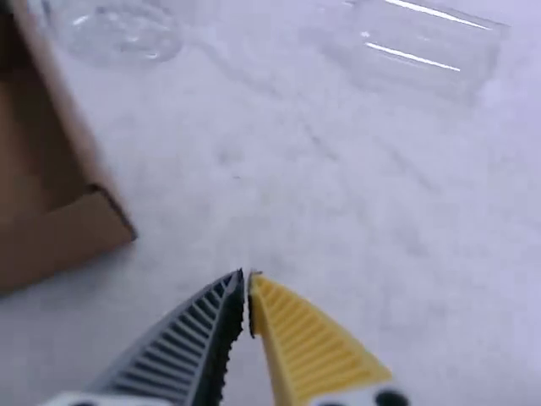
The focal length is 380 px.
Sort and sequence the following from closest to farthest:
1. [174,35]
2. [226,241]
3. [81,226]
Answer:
[81,226] → [226,241] → [174,35]

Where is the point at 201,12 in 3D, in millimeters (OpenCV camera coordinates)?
(-54, -149, 297)

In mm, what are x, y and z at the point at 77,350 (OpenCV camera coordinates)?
(-91, 68, 179)

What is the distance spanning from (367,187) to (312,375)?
0.542 feet

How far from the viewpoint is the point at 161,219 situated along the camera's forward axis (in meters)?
0.223

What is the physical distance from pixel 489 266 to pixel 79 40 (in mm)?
305

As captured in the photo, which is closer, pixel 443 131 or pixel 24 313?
pixel 24 313

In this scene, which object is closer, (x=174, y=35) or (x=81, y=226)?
(x=81, y=226)

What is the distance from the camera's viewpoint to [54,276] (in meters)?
0.196

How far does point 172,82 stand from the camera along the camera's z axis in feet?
0.869

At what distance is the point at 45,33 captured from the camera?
27.4 cm

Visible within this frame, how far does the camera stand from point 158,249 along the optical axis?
0.214 meters

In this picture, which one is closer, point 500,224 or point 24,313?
point 24,313

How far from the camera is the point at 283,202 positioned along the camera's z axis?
23.1 cm

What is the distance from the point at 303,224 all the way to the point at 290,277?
35 mm

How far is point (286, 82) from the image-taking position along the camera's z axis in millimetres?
277

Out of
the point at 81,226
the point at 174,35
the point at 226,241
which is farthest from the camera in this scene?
the point at 174,35

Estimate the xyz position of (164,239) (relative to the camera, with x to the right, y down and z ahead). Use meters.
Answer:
(-0.061, 0.020, 0.217)

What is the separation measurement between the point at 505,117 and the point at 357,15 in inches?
5.35

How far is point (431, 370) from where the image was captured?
19.1 cm

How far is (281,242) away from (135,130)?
0.119m

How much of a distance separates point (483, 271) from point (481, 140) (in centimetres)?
9.2

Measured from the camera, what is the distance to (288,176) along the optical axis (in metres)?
0.242
